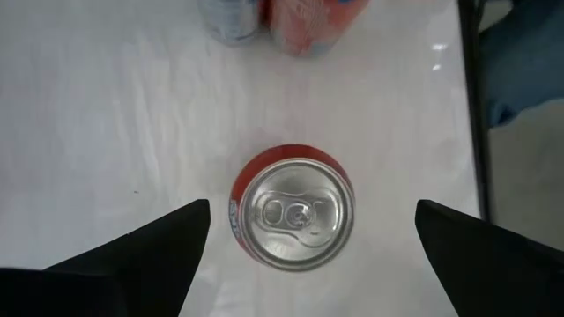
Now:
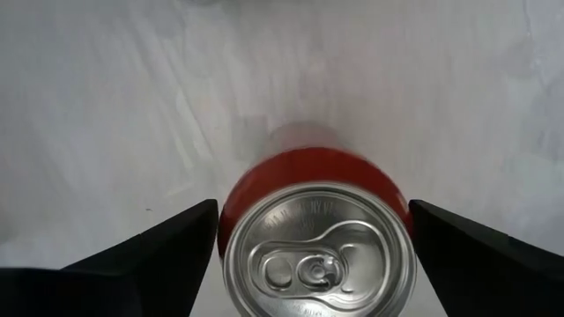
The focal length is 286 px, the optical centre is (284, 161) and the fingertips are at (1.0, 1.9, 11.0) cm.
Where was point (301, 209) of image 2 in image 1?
[292, 175]
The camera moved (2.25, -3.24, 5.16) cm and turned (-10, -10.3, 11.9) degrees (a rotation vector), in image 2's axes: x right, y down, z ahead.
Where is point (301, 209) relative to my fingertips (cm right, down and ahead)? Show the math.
Match in image 1: (292, 175)
Lens distortion: small
With the camera's turn undone = (292, 175) rotated by (10, 10.3, -11.9) degrees = (342, 117)
Shift in y = 117 - 209 = -92 px
Pixels from centre = 117 - 161 = -44 px
Depth = (focal length * move down - pixels from centre * move ahead) / shift = (286 * (-3.24) - (-44) * 5.16) / (-92) = (-926.64 - (-227.04)) / (-92) = -699.6 / (-92) = 7.6 cm
Right of the camera = (x - centre x) * depth / focal length = (301 - 284) * 7.6 / 286 = 0.5 cm
Down from the camera = (y - centre y) * depth / focal length = (209 - 161) * 7.6 / 286 = 1.3 cm
Offset = (right, down, depth) - fingertips = (0.5, 1.3, 7.6) - (1.0, 1.9, 11.0) = (-0.5, -0.6, -3.4) cm
Would closing now pinch that exact spot? maybe
